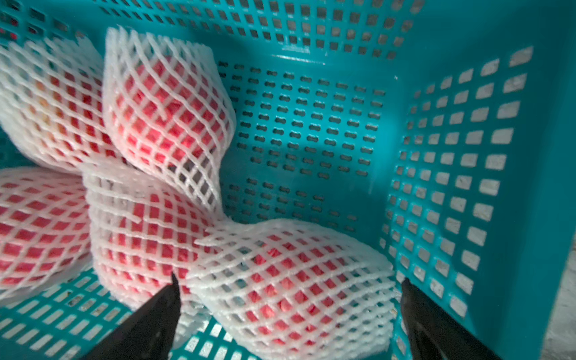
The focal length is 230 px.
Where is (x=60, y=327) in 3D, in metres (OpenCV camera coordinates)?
(-0.150, 0.091, 0.154)

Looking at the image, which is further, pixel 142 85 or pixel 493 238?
pixel 142 85

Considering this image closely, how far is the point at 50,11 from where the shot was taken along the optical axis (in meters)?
0.174

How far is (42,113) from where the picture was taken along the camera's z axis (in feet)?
0.462

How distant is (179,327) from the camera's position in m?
0.139

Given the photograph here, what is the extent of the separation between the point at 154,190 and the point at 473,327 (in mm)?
180

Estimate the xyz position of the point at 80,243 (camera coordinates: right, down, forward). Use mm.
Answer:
(-146, 42, 162)

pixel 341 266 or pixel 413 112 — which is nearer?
pixel 341 266

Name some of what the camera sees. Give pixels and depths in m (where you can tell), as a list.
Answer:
- white foam net [314, 252]
- teal plastic basket [467, 78]: 0.120 m
- red apple [285, 263]: 0.129 m

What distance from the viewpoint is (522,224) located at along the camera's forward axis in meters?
0.086

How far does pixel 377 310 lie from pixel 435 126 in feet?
0.364

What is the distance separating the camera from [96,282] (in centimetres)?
18.2

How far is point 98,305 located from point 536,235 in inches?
9.93

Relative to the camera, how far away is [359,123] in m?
0.181

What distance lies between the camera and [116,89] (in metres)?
0.128

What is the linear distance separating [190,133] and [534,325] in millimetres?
171

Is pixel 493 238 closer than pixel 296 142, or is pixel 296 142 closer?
pixel 493 238

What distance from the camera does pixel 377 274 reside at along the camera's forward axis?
0.139 m
